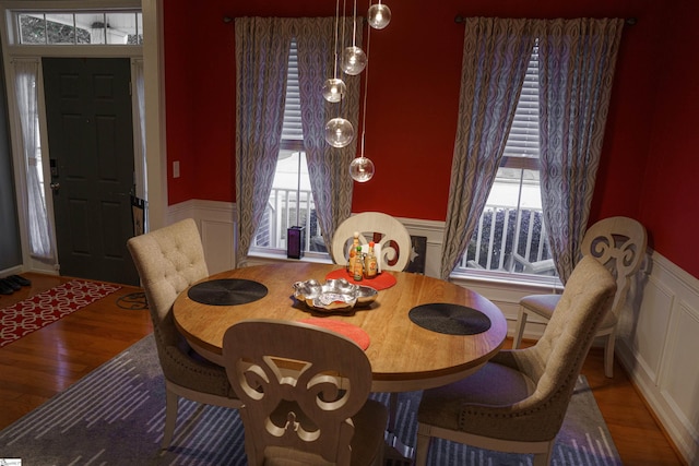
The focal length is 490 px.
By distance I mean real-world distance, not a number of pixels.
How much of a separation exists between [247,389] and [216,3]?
3315mm

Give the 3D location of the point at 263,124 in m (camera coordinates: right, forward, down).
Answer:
(-0.66, 3.80, -0.83)

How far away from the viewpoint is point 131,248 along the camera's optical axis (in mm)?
2133

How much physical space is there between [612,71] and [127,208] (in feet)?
12.9

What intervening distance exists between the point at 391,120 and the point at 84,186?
280 centimetres

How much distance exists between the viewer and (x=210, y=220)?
165 inches

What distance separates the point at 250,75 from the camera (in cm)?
375

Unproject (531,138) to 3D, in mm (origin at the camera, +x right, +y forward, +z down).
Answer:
(1299, 3527, -679)

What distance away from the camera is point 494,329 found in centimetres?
201

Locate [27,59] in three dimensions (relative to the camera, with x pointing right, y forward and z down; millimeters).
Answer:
(-2756, 4230, -1488)

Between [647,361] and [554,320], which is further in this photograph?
[647,361]

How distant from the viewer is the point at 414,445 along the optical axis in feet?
8.07

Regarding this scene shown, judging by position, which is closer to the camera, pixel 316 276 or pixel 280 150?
pixel 316 276

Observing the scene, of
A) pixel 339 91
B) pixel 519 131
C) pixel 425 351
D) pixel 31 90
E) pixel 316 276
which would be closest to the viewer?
pixel 425 351

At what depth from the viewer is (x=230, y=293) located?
227cm

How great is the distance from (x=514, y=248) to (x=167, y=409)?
9.01 feet

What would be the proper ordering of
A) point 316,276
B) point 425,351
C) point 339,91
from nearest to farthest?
point 425,351
point 339,91
point 316,276

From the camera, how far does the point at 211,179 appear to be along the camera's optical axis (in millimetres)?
4121

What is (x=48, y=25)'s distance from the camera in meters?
4.21

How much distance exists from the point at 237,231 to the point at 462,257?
1.85 m

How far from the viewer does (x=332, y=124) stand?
6.75 ft

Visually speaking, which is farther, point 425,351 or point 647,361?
point 647,361

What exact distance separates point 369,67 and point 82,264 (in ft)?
10.3
